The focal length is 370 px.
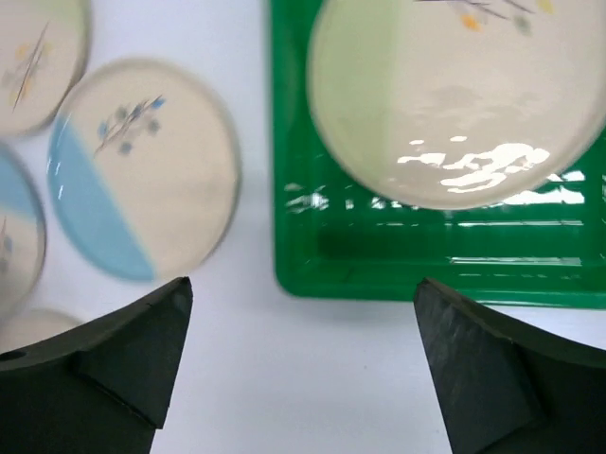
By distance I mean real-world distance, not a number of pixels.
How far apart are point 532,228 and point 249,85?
250 millimetres

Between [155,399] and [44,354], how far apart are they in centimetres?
4.6

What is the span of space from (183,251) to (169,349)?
0.758ft

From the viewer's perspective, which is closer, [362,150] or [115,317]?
[115,317]

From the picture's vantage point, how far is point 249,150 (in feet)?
1.052

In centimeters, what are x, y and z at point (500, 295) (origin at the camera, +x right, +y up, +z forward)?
(12.2, -4.1, 23.7)

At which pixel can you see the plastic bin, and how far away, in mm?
(379,255), 299 mm

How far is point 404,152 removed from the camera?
0.830 feet

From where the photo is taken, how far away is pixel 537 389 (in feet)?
0.233

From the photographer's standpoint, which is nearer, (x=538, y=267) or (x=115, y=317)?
(x=115, y=317)

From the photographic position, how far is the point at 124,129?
0.346m

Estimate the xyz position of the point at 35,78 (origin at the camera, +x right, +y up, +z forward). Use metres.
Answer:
(-0.273, 0.152, 0.366)

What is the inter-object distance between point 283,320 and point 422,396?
0.131 meters

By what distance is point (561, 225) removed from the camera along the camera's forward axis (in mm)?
263

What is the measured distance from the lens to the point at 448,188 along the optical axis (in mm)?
252

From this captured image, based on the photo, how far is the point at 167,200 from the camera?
13.47 inches

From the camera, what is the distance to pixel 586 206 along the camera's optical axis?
0.844ft
